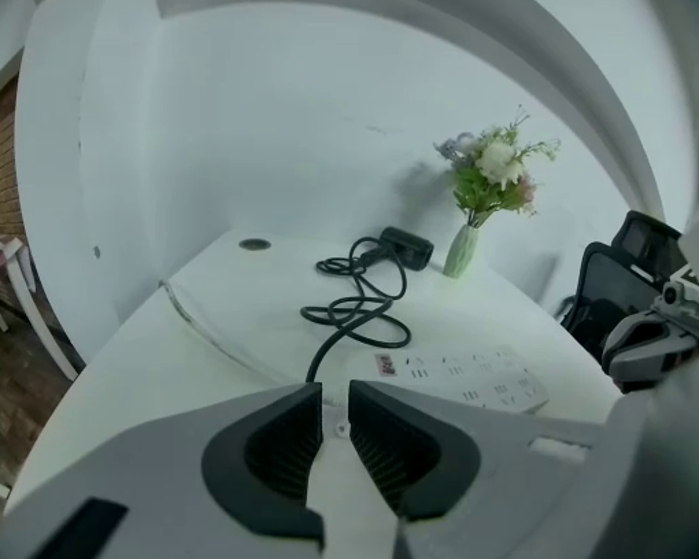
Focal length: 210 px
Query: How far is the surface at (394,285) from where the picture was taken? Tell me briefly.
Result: It's about 15.1 inches away.
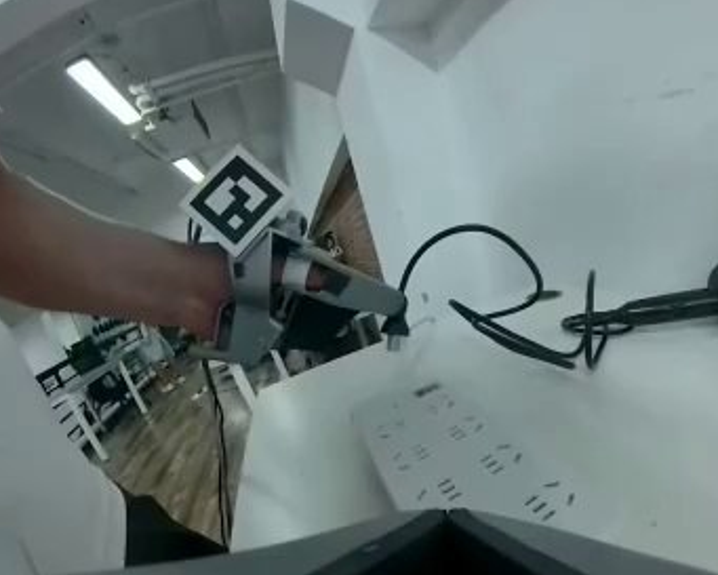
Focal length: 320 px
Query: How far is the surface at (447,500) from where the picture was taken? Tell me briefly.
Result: It's about 5.4 inches away.
